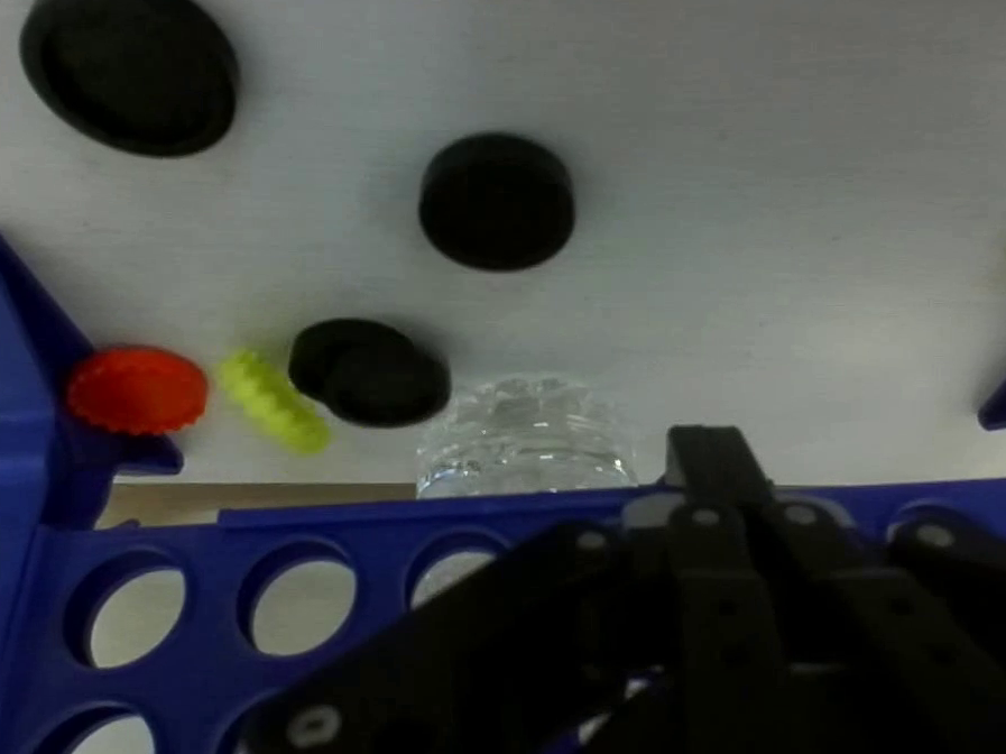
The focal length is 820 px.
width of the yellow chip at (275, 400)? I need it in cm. Looks like 1.5 cm.
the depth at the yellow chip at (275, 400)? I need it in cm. It's 21.9 cm away.
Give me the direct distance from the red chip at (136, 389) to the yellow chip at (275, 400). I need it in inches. Close to 1.3 in.
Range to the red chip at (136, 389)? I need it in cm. Approximately 20.7 cm.
